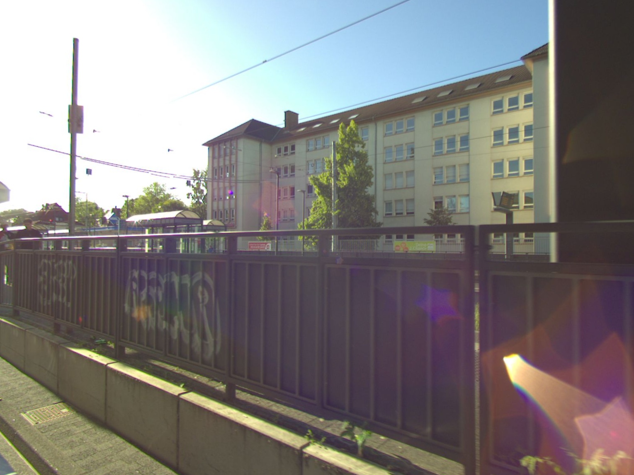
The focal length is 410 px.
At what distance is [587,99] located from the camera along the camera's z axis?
147 cm

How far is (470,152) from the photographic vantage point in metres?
44.5

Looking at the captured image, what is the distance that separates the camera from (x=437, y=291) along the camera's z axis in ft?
36.8

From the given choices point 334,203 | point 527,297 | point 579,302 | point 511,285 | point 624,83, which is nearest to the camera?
point 624,83

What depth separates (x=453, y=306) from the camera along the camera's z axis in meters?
9.71

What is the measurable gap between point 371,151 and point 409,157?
19.0 ft

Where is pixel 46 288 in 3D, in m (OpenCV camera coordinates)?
(-6.57, 1.22, 9.83)

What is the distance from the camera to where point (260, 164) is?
204ft

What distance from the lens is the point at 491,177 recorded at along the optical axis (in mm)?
43261

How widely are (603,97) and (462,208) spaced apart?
152 ft

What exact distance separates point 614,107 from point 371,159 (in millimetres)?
52036

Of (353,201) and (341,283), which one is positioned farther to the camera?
(353,201)

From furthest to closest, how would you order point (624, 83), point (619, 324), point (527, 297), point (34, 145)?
point (34, 145) → point (527, 297) → point (619, 324) → point (624, 83)

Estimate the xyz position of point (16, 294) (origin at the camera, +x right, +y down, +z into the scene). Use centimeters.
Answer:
(-667, 123, 896)

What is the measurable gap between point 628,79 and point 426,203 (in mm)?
47659

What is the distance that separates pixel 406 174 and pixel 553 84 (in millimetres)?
49309

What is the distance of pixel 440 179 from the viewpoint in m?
51.4

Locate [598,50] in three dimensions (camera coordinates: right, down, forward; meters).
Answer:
(0.97, -0.63, 1.46)

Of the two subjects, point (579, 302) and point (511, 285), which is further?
point (511, 285)

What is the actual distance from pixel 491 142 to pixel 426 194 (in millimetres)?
8451

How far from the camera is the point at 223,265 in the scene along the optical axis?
89.2 ft

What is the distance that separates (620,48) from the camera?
56.1 inches

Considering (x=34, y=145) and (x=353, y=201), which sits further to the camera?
(x=353, y=201)
